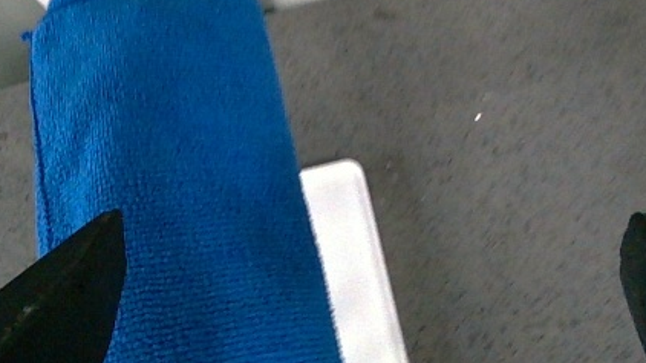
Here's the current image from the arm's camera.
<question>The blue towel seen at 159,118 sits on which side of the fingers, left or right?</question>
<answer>Left</answer>
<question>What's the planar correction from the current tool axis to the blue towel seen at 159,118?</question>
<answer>Left: 61 mm, down: 41 mm</answer>
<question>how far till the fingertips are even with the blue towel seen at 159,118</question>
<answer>Approximately 106 mm</answer>
